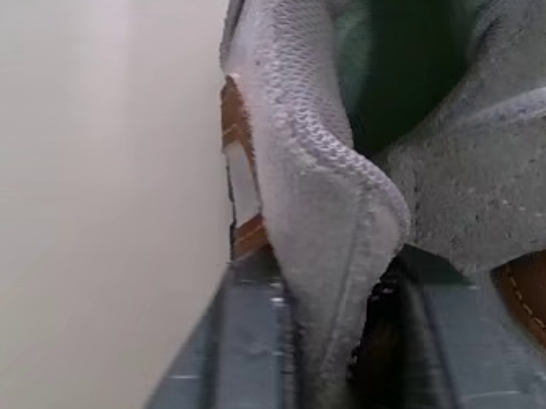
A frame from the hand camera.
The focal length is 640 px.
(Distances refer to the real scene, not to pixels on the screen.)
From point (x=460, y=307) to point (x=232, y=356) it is 26 mm.
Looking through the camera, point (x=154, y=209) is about 119 mm away.
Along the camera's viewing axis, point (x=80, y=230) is 118 mm out.
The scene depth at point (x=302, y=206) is 74 mm.
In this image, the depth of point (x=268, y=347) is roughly 65 mm.
